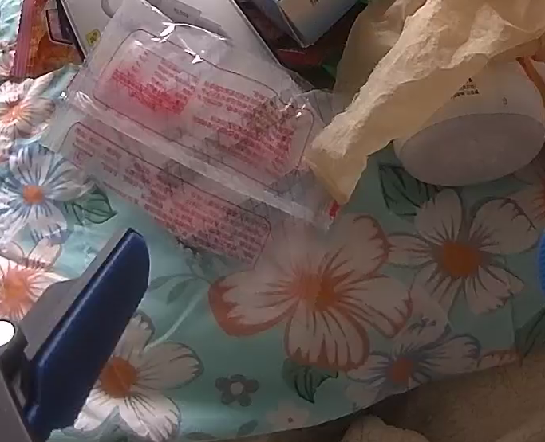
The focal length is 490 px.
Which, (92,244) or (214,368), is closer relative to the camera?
(214,368)

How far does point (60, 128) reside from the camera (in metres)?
0.200

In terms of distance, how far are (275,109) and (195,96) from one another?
0.114 feet

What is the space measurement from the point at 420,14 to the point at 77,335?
6.00 inches

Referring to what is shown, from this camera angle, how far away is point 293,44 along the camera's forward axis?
0.786ft

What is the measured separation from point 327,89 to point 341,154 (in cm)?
6.9

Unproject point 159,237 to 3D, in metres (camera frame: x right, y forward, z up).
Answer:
(-0.053, 0.231, -0.009)

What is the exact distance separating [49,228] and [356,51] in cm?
18.0

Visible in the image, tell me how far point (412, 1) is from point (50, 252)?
0.209 meters

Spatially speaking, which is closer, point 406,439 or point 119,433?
point 119,433

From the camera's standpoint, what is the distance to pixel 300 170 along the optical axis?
201mm

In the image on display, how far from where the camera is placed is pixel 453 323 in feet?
0.685

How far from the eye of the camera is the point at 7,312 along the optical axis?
221mm

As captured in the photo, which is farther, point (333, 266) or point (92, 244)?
point (92, 244)

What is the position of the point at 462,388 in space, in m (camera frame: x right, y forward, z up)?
(0.096, 0.241, -0.095)

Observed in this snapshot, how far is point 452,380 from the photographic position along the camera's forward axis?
9.61 inches

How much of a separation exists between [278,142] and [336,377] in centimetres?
10.8

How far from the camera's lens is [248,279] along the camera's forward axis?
0.216 meters

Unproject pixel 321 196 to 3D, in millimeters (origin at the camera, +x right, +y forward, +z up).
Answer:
(20, 200, 10)

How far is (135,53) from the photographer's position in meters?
0.197

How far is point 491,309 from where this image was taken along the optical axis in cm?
20.9
